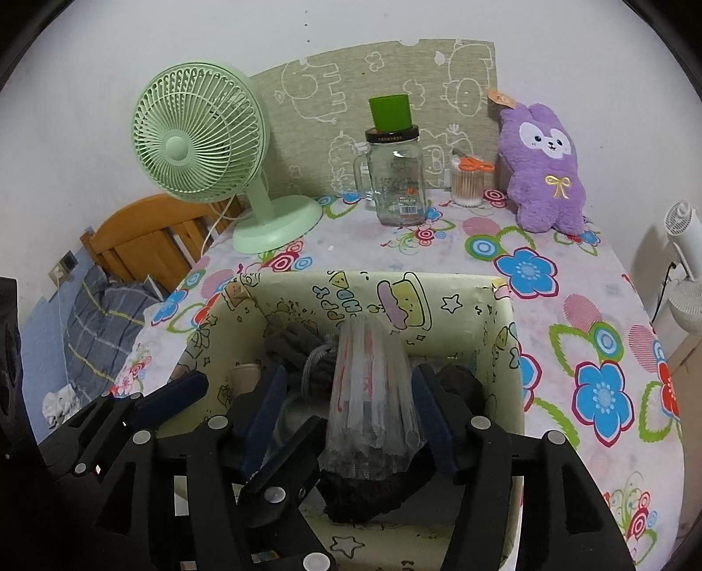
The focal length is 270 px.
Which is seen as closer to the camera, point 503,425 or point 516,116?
point 503,425

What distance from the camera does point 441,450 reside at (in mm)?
71

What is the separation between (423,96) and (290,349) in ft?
1.42

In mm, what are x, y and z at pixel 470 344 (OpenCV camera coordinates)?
(85, 41, 176)

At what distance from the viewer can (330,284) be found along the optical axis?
177mm

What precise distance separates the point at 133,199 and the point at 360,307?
0.84 m

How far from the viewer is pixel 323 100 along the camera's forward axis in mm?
398

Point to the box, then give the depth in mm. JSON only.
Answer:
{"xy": [461, 299], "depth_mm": 156}

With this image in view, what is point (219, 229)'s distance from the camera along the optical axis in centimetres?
58.9

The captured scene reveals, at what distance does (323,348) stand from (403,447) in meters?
0.09

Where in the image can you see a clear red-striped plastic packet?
[373,387]

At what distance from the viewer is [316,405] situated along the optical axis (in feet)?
0.55

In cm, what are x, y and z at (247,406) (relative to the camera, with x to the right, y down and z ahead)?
(-3.5, 4.0, 8.0)

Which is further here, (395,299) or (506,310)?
(395,299)

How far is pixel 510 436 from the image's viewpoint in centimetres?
6.8

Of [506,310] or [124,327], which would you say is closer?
[506,310]

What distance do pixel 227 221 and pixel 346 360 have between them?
21.24 inches

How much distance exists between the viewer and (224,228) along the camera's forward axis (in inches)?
22.93

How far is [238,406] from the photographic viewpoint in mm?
80
